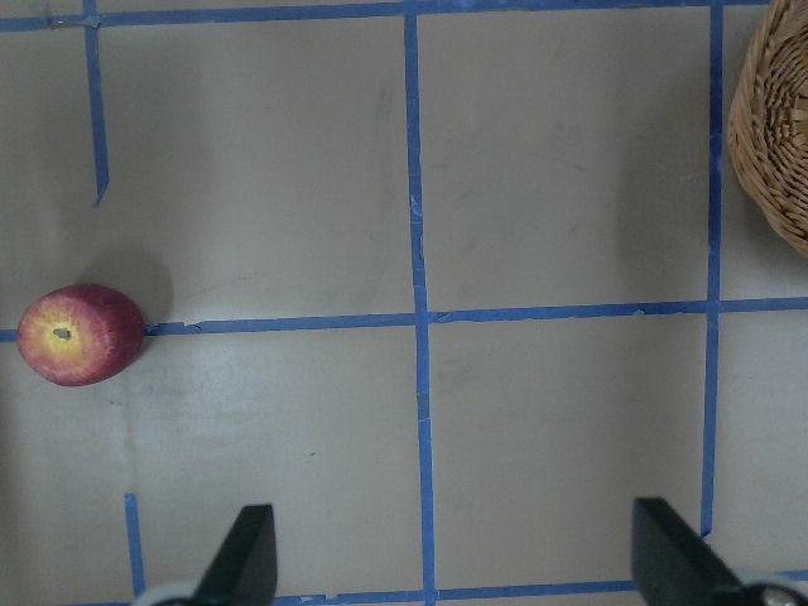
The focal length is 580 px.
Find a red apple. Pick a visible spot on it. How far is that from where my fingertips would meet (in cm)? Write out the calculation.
Where the fingertips would meet: pixel (451, 518), depth ≈ 16.0 cm
Red apple: pixel (80, 335), depth ≈ 40.7 cm
Forward = object depth − fingertip depth = 40.7 − 16.0 = 24.7 cm
Right of the fingertips ≈ -24.2 cm
Down from the fingertips ≈ -3.5 cm
Straight-line distance = √(forward² + right² + down²) = √(24.7² + (-24.2)² + (-3.5)²) = 34.8 cm
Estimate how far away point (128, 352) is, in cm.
43.3
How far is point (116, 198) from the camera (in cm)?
45.4
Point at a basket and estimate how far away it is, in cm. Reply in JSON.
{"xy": [784, 171], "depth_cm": 44.7}
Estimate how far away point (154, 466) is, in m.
0.48
